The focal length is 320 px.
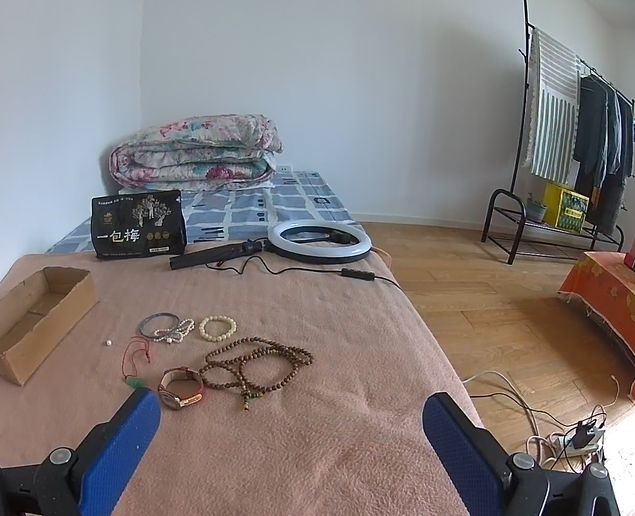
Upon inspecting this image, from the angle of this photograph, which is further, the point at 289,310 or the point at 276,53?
the point at 276,53

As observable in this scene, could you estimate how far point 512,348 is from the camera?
95.8 centimetres

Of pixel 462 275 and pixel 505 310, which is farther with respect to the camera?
pixel 462 275

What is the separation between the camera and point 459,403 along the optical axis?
36.9cm

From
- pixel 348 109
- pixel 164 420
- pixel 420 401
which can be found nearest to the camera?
pixel 164 420

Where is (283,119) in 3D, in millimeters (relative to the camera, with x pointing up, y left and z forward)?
(780, 173, 1657)

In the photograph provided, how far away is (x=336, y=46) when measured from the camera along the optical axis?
4.951 ft

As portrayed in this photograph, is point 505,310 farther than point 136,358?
Yes

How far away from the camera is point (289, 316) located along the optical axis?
513 mm

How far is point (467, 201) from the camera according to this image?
2024 millimetres

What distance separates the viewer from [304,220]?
35.12 inches

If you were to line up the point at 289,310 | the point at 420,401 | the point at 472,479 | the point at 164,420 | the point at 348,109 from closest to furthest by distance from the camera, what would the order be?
the point at 472,479, the point at 164,420, the point at 420,401, the point at 289,310, the point at 348,109

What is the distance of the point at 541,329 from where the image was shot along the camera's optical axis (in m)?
1.065

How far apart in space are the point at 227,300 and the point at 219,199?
726mm

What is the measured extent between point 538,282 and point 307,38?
5.991 feet

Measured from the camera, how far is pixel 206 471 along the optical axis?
256mm

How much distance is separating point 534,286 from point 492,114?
45.76 inches

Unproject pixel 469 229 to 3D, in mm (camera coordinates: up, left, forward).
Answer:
(233, -1102, 2117)

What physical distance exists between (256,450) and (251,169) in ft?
3.907

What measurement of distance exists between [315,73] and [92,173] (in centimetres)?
124.6

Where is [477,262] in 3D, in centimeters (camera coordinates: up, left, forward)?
(-0.3, -88.4, 159.5)

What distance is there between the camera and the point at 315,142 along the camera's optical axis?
5.705 feet

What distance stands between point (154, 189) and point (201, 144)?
11.14 inches
